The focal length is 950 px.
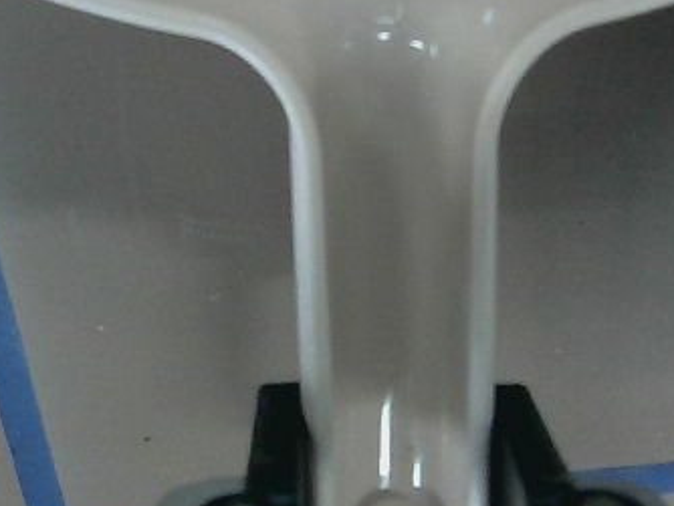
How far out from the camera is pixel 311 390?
0.15 meters

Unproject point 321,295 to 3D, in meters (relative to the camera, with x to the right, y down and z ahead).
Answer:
(-0.002, 0.007, 0.147)

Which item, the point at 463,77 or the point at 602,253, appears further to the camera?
the point at 602,253

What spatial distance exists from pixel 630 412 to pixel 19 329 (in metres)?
0.15

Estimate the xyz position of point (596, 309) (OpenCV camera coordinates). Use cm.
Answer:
(6.0, 1.3, 22.1)

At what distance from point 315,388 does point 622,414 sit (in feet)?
0.38

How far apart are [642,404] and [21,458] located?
0.15 metres

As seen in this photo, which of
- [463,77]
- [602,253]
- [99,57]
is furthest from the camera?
[602,253]

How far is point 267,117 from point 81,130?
40 millimetres

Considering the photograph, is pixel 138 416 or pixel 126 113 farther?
pixel 138 416

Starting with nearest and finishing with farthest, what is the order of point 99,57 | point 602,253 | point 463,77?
point 463,77 < point 99,57 < point 602,253

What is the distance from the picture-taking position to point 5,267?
21.3 cm

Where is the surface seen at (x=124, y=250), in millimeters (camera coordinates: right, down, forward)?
(-48, -1, 212)

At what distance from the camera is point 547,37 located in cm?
13.3

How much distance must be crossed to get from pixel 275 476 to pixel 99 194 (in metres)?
0.10

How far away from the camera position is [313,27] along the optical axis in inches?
5.64

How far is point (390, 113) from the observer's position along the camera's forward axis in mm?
148

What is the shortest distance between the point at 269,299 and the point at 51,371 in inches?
2.18

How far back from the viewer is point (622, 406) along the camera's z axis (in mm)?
232

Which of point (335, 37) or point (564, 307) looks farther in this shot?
point (564, 307)

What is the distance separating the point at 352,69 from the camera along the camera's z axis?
0.477ft

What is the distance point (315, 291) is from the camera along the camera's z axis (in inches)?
5.75

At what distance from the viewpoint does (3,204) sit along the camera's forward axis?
207 millimetres
